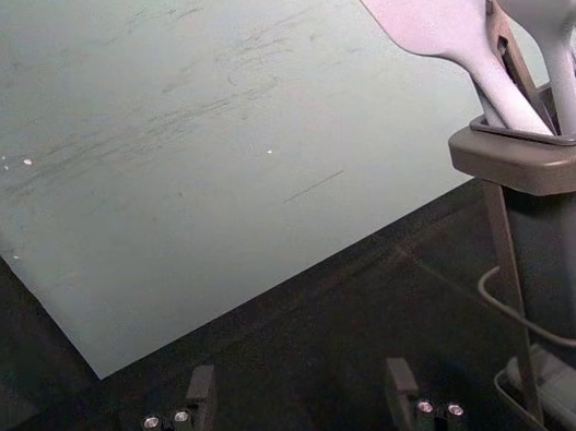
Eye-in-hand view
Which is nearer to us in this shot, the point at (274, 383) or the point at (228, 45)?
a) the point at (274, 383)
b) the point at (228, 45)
a
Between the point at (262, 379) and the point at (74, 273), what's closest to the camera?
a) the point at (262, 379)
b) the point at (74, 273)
a
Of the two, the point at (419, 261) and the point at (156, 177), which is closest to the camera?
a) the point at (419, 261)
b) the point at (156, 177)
a
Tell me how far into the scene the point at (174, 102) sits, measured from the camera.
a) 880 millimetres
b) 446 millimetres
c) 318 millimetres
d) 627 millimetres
d
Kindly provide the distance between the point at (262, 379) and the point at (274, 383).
12 millimetres
